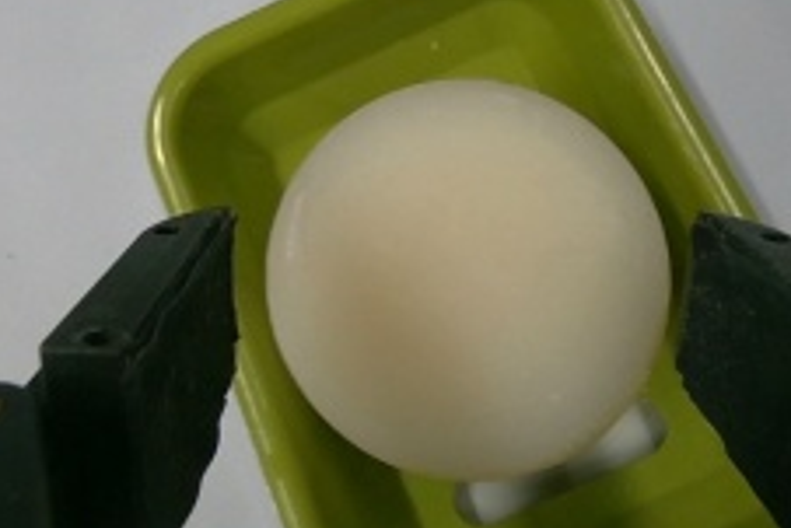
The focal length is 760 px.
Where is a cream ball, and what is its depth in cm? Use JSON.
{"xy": [470, 246], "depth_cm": 11.7}
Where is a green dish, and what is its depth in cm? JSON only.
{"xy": [495, 1], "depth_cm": 15.5}
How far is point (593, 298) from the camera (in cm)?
11.5
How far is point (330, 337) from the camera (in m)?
0.12
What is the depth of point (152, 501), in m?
0.07
